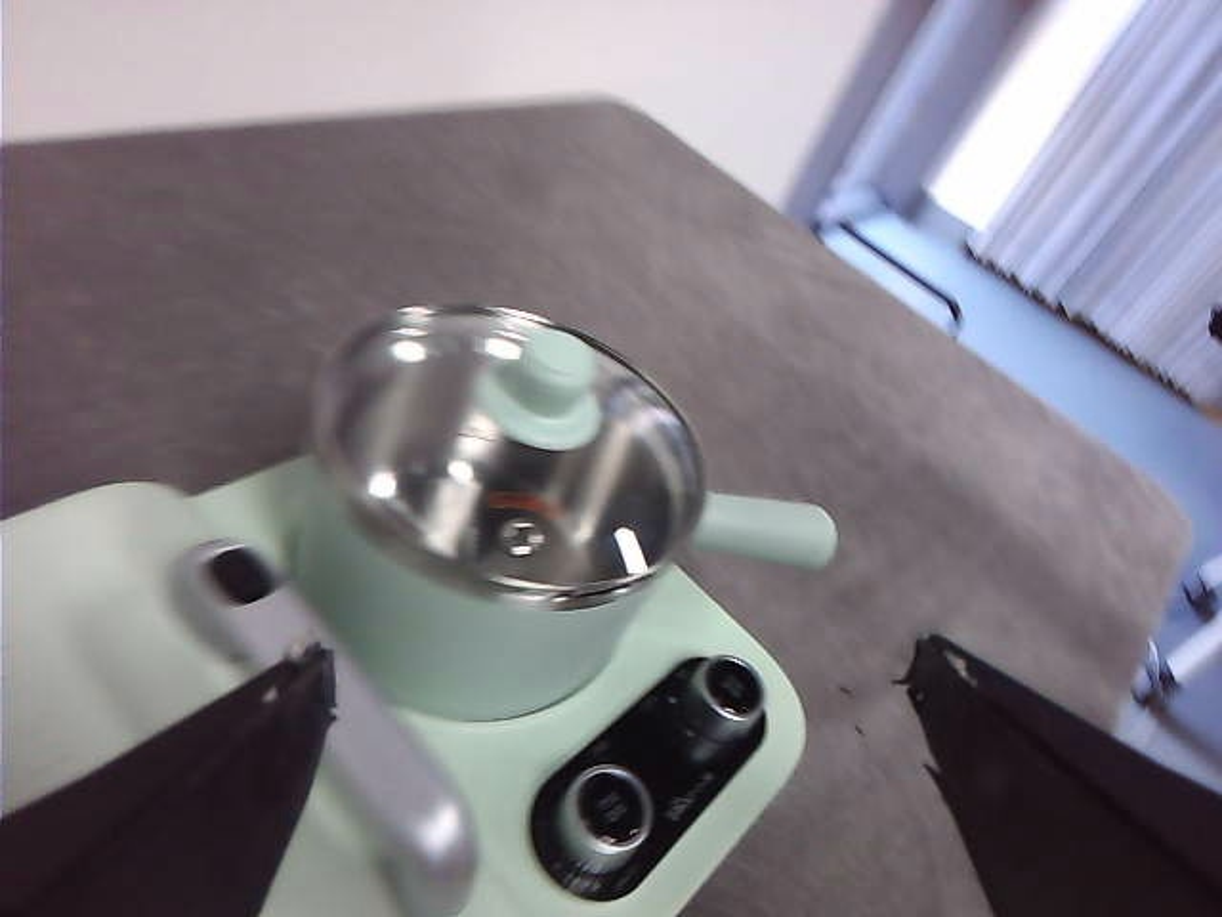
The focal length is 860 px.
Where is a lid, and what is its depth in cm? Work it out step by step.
Location: (493, 444)
Edge pixels: (319, 390), (697, 517)
Size in pixels = √((697 - 319)² + (517 - 390)²) = 399 px
Real size ≈ 15.4 cm
Distance = focal length · real size / size in pixels = 860 · 15.4 / 399 = 33.2 cm
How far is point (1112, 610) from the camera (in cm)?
65.5
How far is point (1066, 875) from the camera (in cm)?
8.6
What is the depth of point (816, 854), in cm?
42.3
